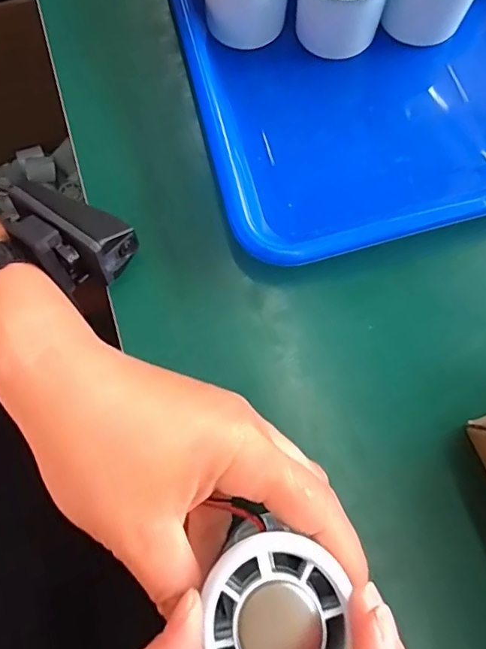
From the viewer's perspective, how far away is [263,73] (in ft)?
0.988

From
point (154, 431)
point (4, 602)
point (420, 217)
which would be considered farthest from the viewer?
point (4, 602)

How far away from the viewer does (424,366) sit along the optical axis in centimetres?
26.2

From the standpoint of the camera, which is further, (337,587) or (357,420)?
(357,420)

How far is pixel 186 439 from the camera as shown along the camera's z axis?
0.618 feet

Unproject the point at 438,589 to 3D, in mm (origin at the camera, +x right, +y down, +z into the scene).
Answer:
(88, 116, 245)

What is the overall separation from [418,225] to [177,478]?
0.537 feet

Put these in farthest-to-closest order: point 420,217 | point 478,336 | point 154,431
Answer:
point 478,336
point 420,217
point 154,431

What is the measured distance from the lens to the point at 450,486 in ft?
0.814

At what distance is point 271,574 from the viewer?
0.194 meters

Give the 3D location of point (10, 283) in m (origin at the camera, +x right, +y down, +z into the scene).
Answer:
(-0.104, -0.019, 0.213)

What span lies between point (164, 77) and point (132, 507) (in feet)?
0.821

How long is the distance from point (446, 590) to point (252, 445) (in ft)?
0.412

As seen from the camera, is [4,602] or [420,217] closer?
[420,217]

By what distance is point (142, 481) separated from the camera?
18.6 centimetres

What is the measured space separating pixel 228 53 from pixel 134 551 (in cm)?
27.4

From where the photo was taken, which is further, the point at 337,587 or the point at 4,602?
the point at 4,602

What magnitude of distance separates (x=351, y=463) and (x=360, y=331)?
66 millimetres

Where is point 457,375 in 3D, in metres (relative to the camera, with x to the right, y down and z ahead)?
(0.111, 0.024, 0.261)

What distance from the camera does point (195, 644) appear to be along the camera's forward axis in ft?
0.602

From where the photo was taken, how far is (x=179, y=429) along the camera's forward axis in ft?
0.617

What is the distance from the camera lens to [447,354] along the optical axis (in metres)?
0.265

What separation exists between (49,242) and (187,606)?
0.159 metres
